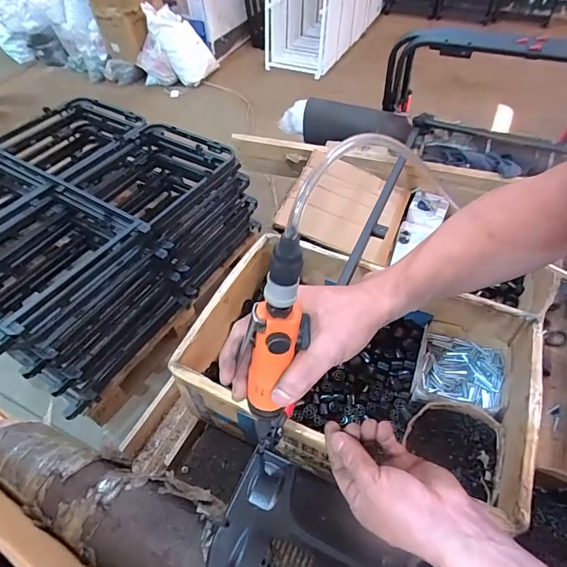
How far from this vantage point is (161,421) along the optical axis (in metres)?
0.793

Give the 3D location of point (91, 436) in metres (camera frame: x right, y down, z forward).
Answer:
(-0.655, 0.519, 1.355)

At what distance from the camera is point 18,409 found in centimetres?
148.1

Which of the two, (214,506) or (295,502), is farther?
(295,502)

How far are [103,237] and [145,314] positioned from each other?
14.73 inches

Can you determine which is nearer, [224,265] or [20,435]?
[20,435]

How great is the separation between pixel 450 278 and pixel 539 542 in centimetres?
52.1

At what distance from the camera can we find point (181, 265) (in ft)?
4.949

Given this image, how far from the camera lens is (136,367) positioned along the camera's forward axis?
1.500 m

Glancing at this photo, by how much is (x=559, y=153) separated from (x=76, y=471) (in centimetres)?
111.6

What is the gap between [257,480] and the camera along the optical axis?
45.6 cm

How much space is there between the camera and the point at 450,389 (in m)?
0.726

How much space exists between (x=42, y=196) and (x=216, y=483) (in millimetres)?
1351

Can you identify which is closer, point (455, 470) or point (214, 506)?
point (214, 506)

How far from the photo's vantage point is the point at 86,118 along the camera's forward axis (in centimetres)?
207.2

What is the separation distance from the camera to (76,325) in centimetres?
121.4

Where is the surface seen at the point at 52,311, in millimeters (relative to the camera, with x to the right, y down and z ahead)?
(-655, 80, 1126)

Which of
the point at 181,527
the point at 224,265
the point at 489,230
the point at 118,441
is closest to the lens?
the point at 489,230

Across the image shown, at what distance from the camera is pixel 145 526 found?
471 mm

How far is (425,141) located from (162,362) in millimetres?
1216

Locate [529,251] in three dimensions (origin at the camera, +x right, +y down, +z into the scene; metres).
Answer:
(0.239, -0.031, 0.383)

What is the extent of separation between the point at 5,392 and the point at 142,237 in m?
0.860

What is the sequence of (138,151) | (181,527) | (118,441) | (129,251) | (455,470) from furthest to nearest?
(138,151) > (118,441) > (129,251) > (455,470) > (181,527)
